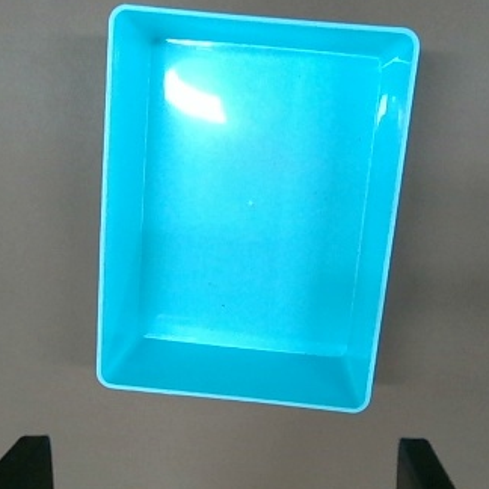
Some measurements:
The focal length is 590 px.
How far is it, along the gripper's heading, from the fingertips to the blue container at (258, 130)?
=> 41.1cm
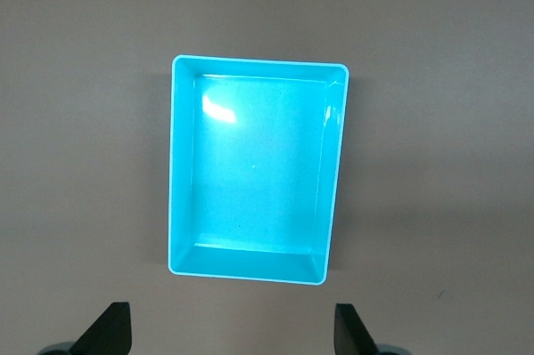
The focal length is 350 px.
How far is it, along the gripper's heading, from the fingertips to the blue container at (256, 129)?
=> 42.9cm
